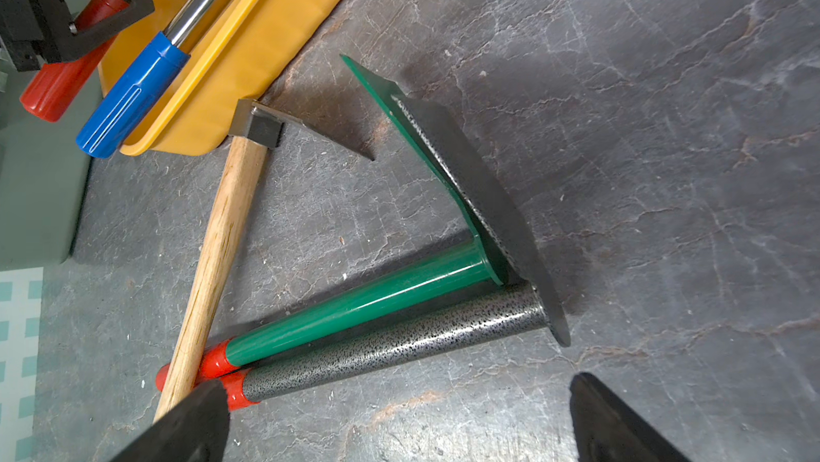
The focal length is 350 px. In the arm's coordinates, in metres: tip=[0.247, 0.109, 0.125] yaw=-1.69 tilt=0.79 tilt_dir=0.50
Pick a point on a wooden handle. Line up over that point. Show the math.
Wooden handle: at (245, 162)
Spot straight below the gripper: (489, 347)
Offset right in the picture ≈ -0.192 m
Offset up in the picture ≈ 0.114 m
Picture right, in the arm's axes = (cos(yaw), sin(yaw)) = (cos(-1.69), sin(-1.69)) = (-0.119, -0.993)
Picture up, in the arm's axes = (-sin(yaw), cos(yaw)) = (0.993, -0.119)
Move = offset right × picture right + offset up × picture up = -0.192 × (-0.119, -0.993) + 0.114 × (0.993, -0.119) = (0.136, 0.177) m
New position = tip + move = (0.247, 0.109) + (0.136, 0.177) = (0.383, 0.286) m
Distance to move = √(0.136² + 0.177²) = 0.223 m
Lined up already (within 0.02 m)? 0.223 ≥ 0.02, so no
